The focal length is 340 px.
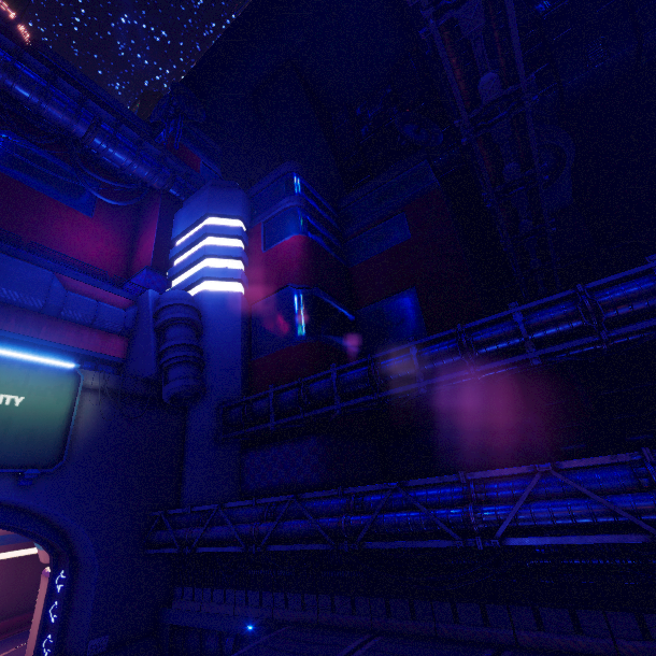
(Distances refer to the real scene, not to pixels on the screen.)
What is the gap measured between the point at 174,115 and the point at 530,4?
4888 cm

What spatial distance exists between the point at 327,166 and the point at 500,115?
44.7m

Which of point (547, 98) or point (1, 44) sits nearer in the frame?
point (1, 44)

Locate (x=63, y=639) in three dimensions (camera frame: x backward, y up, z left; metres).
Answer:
(-17.89, -16.33, 13.87)

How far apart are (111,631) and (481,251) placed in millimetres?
51738

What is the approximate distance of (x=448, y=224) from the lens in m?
30.5

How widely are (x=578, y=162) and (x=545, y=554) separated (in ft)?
165

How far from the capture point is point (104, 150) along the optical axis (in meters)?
33.9

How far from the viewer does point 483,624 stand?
11.4 meters

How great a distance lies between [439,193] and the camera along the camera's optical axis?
32.1 meters

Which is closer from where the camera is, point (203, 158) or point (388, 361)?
point (388, 361)

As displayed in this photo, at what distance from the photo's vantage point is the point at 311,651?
11.8 meters

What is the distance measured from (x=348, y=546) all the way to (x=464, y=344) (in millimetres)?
10085

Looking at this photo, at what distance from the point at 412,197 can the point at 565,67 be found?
100ft

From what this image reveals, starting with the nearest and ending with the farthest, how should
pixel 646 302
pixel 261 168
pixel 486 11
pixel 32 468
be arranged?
pixel 486 11 → pixel 646 302 → pixel 32 468 → pixel 261 168

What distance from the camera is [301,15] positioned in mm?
48750

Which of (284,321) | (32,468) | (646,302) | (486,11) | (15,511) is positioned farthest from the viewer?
(284,321)

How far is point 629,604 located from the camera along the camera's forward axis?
489 inches

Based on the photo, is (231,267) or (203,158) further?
(203,158)

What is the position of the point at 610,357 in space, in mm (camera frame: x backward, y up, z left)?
(-29439, -2491, -23874)

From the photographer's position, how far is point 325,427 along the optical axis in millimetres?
23190

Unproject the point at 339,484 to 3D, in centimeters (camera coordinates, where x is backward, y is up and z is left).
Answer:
(-2084, -946, -67)

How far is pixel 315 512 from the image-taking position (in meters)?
15.6
